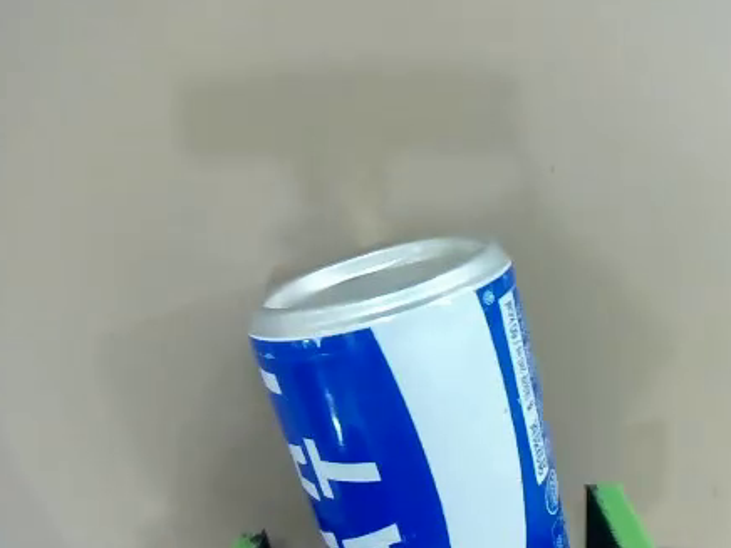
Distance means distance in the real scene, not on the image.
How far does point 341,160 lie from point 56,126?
0.061m

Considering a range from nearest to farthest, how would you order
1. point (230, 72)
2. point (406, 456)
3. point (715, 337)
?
point (406, 456), point (230, 72), point (715, 337)

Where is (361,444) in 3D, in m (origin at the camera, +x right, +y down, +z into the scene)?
(-0.001, 0.027, 0.094)

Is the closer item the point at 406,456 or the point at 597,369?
the point at 406,456

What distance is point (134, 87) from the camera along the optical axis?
11.6cm

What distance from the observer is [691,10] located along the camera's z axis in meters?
0.126

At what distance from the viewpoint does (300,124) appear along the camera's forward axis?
0.121m

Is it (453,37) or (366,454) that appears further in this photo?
(453,37)

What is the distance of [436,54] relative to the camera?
0.122m

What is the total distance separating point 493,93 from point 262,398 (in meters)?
0.083

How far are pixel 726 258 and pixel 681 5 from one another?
65 millimetres

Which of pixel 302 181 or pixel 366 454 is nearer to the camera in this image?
pixel 366 454

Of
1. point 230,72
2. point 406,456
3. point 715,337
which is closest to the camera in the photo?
point 406,456

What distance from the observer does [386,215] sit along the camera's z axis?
126 mm

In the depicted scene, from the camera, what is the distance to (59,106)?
115 mm

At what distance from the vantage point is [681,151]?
13.1 cm

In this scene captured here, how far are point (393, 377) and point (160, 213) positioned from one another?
0.205ft

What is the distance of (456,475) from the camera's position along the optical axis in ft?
0.305

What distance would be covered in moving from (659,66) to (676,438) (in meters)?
0.096

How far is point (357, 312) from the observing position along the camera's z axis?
91mm

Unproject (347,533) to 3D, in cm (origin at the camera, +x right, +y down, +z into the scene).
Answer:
(-0.4, 4.9, 10.7)

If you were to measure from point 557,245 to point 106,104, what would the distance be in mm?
102

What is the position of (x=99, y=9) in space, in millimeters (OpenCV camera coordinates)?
(-56, -57, 112)
